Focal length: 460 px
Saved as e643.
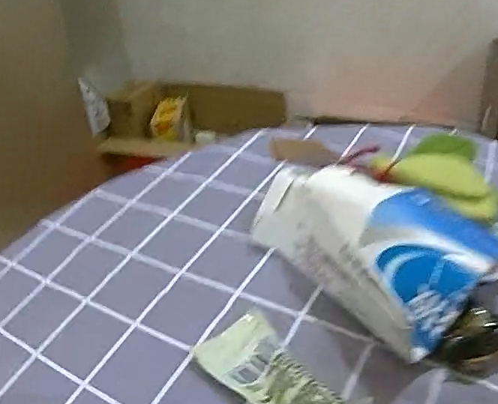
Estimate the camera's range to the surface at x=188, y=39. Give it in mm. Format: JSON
{"result_mm": 1247}

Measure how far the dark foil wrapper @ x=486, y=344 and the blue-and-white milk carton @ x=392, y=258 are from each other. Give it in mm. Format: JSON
{"result_mm": 54}

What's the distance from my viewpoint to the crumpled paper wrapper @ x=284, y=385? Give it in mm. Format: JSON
{"result_mm": 165}

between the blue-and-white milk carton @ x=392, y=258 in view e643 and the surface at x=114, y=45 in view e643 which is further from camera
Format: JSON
{"result": "surface at x=114, y=45 in view e643"}

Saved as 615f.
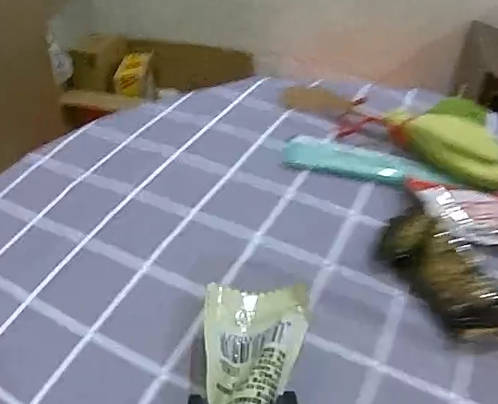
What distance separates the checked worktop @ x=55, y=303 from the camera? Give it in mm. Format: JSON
{"result_mm": 169}

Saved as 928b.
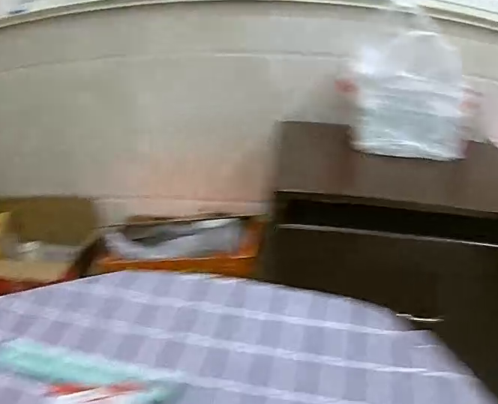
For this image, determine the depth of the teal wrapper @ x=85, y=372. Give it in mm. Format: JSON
{"result_mm": 296}

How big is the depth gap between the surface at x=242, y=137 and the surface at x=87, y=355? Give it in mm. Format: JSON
{"result_mm": 816}

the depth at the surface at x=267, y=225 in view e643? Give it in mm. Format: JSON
{"result_mm": 243}

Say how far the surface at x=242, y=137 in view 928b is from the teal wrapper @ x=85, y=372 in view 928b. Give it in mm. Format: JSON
{"result_mm": 884}

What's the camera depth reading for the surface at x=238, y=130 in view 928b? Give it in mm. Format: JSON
{"result_mm": 1123}

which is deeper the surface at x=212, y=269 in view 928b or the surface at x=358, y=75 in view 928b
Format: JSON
{"result": "surface at x=212, y=269 in view 928b"}

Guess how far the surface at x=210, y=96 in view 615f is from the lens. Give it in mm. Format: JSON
{"result_mm": 308}

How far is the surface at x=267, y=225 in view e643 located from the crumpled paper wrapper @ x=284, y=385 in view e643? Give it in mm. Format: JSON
{"result_mm": 96}

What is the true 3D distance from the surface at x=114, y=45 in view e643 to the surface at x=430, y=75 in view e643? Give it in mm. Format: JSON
{"result_mm": 918}

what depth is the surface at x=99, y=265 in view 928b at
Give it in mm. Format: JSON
{"result_mm": 1041}

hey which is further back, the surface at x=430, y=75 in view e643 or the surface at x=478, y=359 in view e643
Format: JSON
{"result": "surface at x=430, y=75 in view e643"}

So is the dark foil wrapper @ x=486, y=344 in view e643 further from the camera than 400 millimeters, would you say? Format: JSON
{"result": false}

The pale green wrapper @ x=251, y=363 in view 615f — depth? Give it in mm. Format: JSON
{"result_mm": 135}

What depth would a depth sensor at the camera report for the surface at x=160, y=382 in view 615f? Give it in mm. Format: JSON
{"result_mm": 146}

